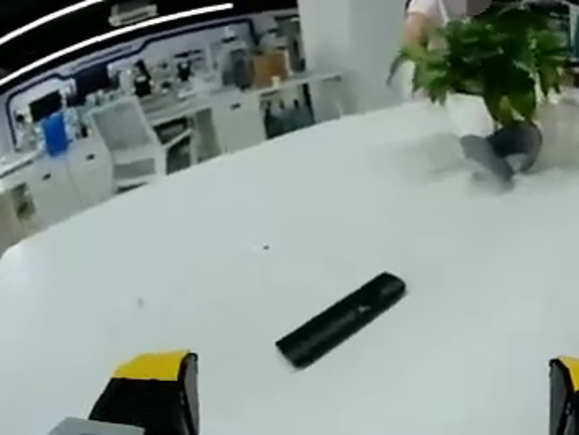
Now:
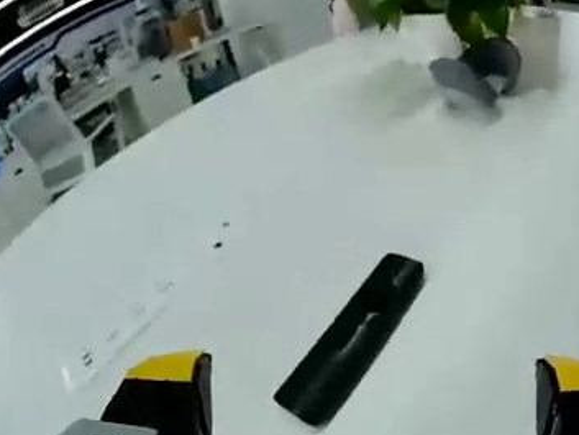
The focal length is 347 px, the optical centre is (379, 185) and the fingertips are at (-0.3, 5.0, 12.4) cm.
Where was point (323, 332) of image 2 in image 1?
[323, 312]
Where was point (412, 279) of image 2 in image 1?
[394, 294]
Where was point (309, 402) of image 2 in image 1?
[298, 354]
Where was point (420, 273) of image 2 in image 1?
[401, 291]
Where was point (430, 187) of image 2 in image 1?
[435, 236]
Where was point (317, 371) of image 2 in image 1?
[310, 335]
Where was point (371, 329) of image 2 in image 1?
[356, 317]
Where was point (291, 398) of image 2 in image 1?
[288, 347]
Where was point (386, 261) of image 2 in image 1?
[380, 277]
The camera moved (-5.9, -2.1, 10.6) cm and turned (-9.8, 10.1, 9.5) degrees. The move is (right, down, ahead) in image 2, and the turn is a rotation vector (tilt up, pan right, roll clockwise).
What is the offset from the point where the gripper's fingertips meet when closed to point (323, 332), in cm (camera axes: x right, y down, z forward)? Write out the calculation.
Same point in image 1: (323, 312)
Lens distortion: significant, but it mostly cancels in the depth
Corrected for the turn = (323, 312) rotated by (9.8, -10.1, -9.5) degrees = (279, 264)
Disparity in y = 264 − 332 = -68 px
Pixels from centre = 264 − 185 = 79 px
Depth = (focal length × move down − pixels from centre × move ahead) / disparity = (347 × (-2.1) − 79 × 10.6) / (-68) = (-728.7 − 837.4) / (-68) = -1566.1 / (-68) = 23.0 cm
Right of the camera ≈ -4.0 cm
Down from the camera ≈ 10.5 cm
From the fingertips = (right, down, depth) − fingertips = (-4.0, 10.5, 23.0) − (-0.3, 5.0, 12.4) = (-3.7, 5.5, 10.6) cm
Is that point where the fingertips would close? no
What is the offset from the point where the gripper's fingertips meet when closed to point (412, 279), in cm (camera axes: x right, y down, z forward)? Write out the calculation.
Same point in image 1: (394, 294)
Lens distortion: small
Corrected for the turn = (394, 294) rotated by (9.8, -10.1, -9.5) degrees = (346, 233)
Disparity in x = 346 − 412 = -66 px
Pixels from centre = 346 − 379 = -33 px
Depth = (focal length × move right − pixels from centre × move ahead) / disparity = (347 × (-5.9) − (-33) × 10.6) / (-66) = (-2047.3 − (-349.8)) / (-66) = -1697.5 / (-66) = 25.7 cm
Right of the camera ≈ 2.5 cm
Down from the camera ≈ 7.2 cm
From the fingertips = (right, down, depth) − fingertips = (2.5, 7.2, 25.7) − (-0.3, 5.0, 12.4) = (2.8, 2.2, 13.3) cm
Is that point where the fingertips would close? no
